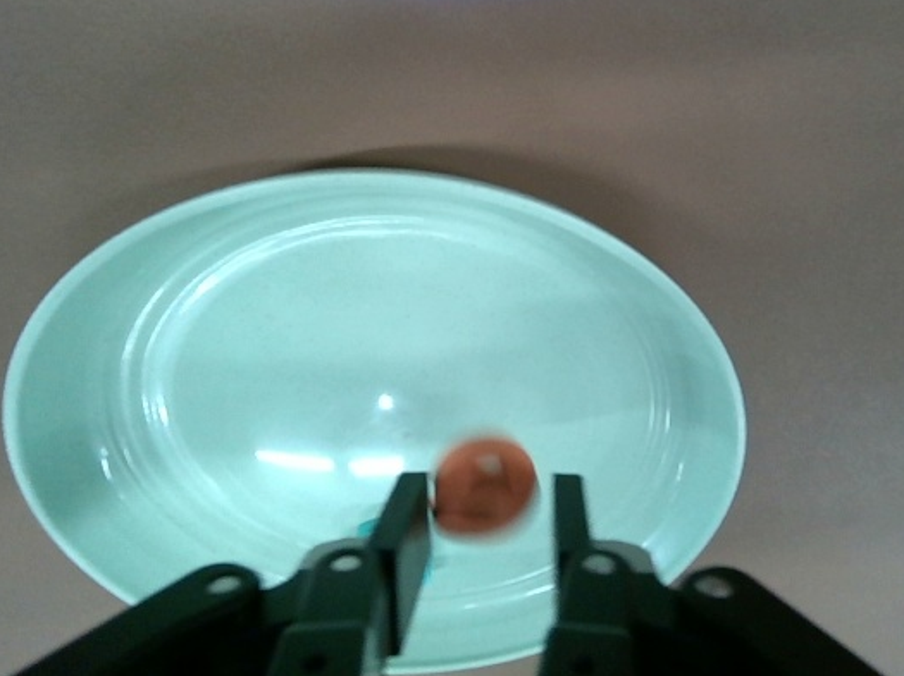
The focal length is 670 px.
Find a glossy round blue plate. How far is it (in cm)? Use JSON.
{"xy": [226, 386], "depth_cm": 19.0}
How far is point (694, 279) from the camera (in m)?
0.188
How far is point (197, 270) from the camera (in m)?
0.164
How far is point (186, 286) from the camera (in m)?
0.167
